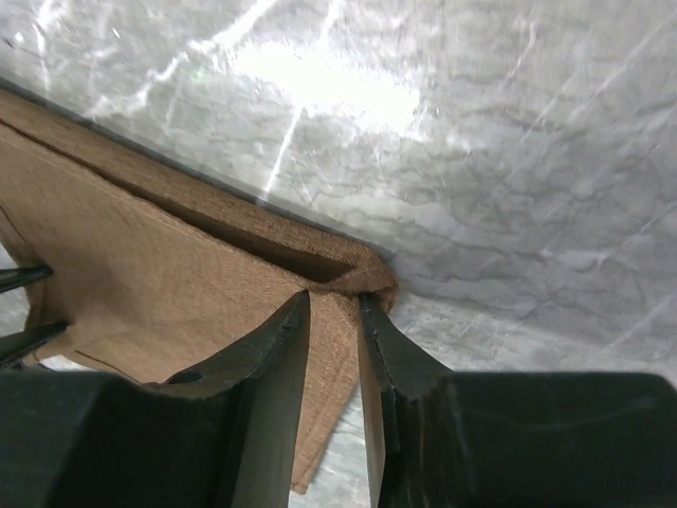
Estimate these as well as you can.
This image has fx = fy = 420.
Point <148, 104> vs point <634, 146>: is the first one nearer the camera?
no
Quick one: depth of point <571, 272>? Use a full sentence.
The camera is separated from point <571, 272> by 12.3 cm.
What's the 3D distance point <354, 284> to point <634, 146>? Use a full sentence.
The distance from point <354, 284> to point <634, 146> is 9.6 cm.
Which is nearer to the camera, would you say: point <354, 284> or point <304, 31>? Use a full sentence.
Measured from the camera, the closer of point <354, 284> and point <304, 31> is point <304, 31>.
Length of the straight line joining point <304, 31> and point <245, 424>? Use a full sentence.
The direct distance between point <304, 31> and point <245, 424> works out to 10.1 cm.
